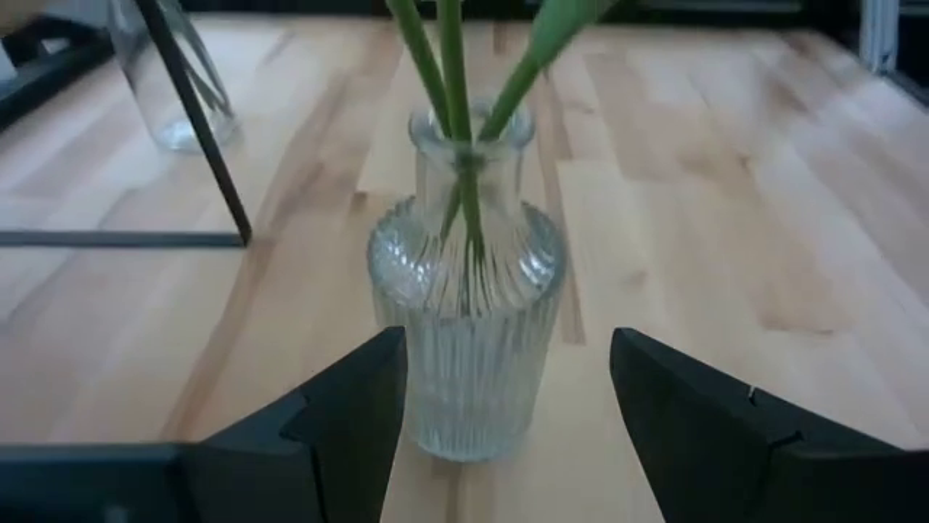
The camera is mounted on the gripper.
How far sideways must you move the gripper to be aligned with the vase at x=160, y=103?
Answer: 22.2 cm left
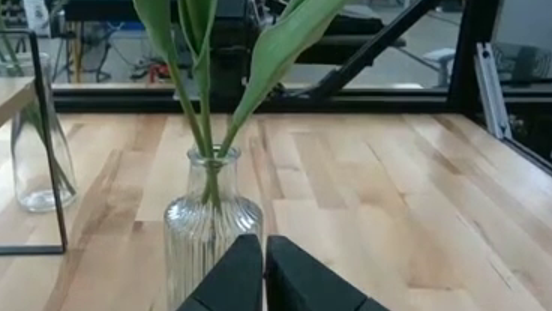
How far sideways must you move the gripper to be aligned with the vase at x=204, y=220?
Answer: 1.9 cm left
